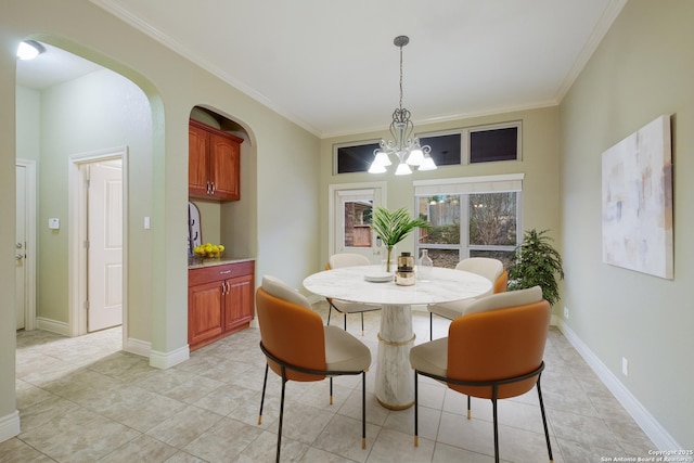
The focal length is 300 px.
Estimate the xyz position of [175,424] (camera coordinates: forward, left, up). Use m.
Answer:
(1.87, 1.08, -1.21)

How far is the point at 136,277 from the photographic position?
114 inches

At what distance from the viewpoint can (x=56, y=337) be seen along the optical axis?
3.31 metres

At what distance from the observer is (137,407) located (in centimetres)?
204

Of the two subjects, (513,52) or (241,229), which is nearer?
(513,52)

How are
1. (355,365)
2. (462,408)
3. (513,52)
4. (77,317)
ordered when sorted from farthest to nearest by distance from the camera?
(77,317) → (513,52) → (462,408) → (355,365)

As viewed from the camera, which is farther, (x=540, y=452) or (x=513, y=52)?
(x=513, y=52)

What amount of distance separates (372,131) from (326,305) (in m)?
2.91

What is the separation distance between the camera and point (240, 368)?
8.64 feet

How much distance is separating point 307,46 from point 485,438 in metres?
3.24

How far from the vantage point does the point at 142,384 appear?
2348 millimetres

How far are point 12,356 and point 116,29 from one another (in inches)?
90.3

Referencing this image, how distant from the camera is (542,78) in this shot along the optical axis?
3225 millimetres

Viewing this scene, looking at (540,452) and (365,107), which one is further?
(365,107)

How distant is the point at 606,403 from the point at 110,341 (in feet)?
14.8

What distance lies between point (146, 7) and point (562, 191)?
4525mm

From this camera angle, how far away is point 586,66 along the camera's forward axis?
2816 mm

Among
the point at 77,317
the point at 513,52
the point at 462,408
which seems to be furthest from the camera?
the point at 77,317

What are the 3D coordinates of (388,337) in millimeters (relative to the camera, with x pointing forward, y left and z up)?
(2014, -282, -719)

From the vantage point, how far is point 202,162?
10.5 ft

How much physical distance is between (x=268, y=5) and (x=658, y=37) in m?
2.48

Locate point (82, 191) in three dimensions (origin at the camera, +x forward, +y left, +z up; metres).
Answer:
(3.31, 2.93, 0.45)

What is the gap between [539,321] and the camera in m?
1.30
